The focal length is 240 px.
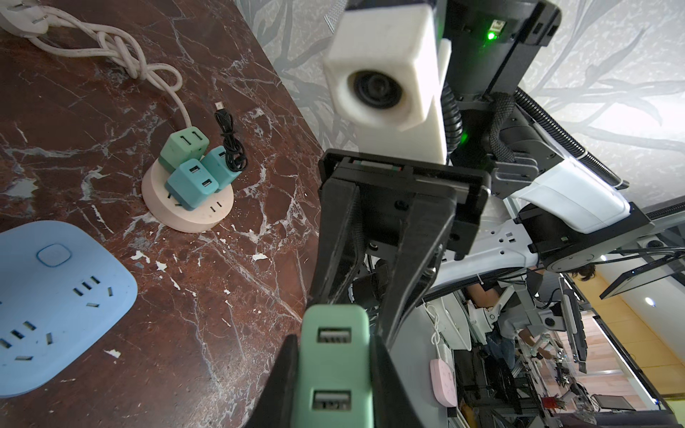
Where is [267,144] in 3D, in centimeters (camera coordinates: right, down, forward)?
(-15.7, -13.6, 51.0)

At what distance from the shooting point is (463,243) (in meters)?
0.150

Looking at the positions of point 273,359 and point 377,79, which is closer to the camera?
point 377,79

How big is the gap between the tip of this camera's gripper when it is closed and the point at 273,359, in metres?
0.294

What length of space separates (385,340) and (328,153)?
0.107 metres

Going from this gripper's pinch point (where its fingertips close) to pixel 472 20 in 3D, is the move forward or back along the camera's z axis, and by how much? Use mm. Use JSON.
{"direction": "forward", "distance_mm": 37}

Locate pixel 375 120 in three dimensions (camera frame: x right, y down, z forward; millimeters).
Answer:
(14, -34, 95)

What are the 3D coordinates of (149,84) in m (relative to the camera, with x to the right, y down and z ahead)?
(-0.279, -0.175, 0.348)

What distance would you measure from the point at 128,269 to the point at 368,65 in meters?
0.303

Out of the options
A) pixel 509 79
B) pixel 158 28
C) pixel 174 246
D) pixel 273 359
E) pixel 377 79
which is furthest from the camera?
pixel 158 28

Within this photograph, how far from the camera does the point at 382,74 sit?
0.080m

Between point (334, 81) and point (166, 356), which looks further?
point (166, 356)

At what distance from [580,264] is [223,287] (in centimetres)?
49.6

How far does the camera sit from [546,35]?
0.467 feet

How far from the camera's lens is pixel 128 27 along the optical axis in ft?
1.170

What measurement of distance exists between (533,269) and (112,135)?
1.951 feet

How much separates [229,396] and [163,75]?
434 mm

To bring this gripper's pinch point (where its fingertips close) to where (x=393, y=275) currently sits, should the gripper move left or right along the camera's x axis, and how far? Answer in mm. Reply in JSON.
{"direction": "right", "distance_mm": 25}

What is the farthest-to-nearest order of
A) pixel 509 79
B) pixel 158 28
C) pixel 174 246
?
pixel 158 28
pixel 174 246
pixel 509 79

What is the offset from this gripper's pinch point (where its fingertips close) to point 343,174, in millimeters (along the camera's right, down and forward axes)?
(2, -72, 49)

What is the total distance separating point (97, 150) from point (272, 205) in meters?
0.239

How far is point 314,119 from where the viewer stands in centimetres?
73.3

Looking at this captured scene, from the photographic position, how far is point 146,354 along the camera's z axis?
0.234 m

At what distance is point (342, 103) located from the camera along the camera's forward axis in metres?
0.092

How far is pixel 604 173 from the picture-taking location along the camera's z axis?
260 millimetres

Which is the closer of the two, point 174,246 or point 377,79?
point 377,79

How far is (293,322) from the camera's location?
1.270 feet
